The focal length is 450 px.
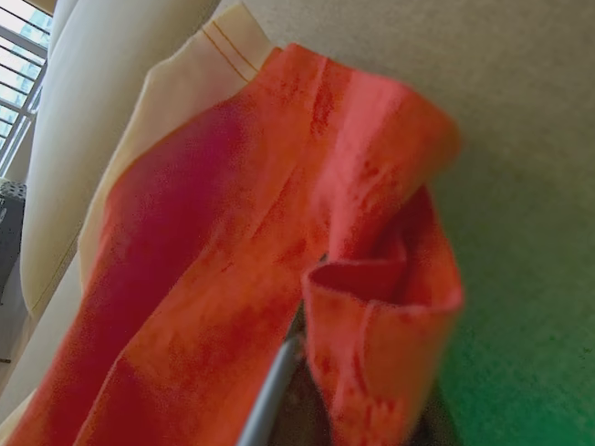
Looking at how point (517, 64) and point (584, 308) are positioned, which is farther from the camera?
point (517, 64)

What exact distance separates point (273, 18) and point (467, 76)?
14.1 cm

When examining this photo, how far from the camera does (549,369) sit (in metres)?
0.086

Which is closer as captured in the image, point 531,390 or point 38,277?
point 531,390

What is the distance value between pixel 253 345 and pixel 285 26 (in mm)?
158

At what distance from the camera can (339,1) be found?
0.180 metres

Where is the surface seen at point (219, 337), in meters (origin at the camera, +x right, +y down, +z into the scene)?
(-0.018, 0.027, 0.113)

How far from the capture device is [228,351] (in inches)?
4.40

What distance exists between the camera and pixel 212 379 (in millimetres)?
112

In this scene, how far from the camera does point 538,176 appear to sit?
0.094 m

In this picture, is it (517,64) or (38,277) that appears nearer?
(517,64)

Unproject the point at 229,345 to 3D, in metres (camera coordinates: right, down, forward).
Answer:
(-0.016, 0.029, 0.112)

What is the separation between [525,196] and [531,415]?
0.147ft

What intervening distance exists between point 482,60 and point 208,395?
10.9cm

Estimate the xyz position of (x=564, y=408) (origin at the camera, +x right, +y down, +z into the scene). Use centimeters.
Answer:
(5.0, 3.5, 8.2)

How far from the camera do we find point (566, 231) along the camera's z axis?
8.8 centimetres

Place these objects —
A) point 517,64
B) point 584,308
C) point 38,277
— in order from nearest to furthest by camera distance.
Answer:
point 584,308 < point 517,64 < point 38,277

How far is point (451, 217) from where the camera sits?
0.110m

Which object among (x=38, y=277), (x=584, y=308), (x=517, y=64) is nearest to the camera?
(x=584, y=308)

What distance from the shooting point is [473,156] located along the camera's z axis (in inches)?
4.28

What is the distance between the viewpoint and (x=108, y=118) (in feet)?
1.906

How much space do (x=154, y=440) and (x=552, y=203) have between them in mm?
107

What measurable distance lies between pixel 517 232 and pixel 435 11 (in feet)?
0.257
